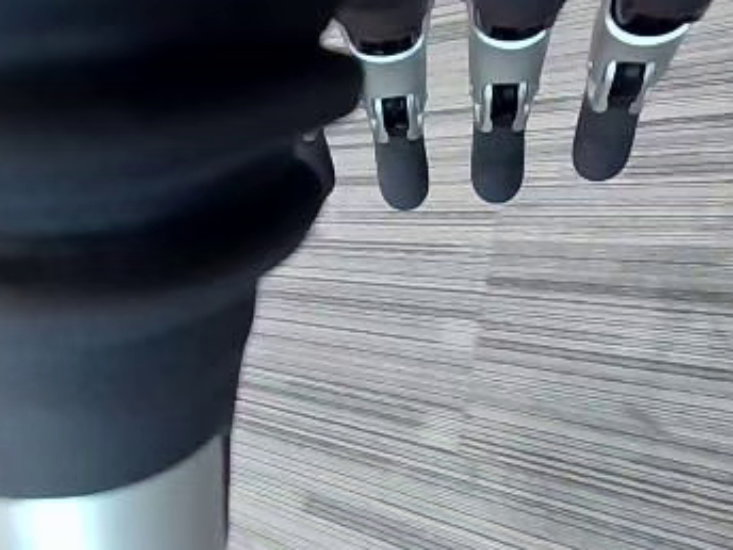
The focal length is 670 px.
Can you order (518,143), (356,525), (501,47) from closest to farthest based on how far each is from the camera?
(501,47) < (518,143) < (356,525)

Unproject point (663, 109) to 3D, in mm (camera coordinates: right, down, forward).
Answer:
(276, -153, 623)

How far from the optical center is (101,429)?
0.065m

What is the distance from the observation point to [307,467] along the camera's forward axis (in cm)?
77.0

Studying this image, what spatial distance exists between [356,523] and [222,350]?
2.301 ft

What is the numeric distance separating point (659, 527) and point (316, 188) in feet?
1.926

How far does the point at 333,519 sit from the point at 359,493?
4.3cm

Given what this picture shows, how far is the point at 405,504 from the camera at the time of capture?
2.269ft

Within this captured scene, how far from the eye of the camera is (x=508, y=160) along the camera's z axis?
0.609 feet

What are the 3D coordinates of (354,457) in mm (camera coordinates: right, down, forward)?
(-13, 202, 739)

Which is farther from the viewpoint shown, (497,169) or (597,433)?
(597,433)

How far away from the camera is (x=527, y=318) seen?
66.1 centimetres

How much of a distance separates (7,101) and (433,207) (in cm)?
72.1

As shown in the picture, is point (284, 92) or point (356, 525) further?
point (356, 525)

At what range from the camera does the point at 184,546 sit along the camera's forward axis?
76mm

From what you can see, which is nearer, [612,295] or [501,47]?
[501,47]

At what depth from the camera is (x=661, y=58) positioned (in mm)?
132

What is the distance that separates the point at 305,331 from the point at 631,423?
0.396 metres

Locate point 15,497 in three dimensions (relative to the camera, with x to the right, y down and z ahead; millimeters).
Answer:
(-35, 22, 68)

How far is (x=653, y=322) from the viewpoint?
591 millimetres

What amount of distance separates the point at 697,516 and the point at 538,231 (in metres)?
0.295

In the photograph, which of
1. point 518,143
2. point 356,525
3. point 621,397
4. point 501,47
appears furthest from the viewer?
point 356,525

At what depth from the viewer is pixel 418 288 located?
29.41 inches
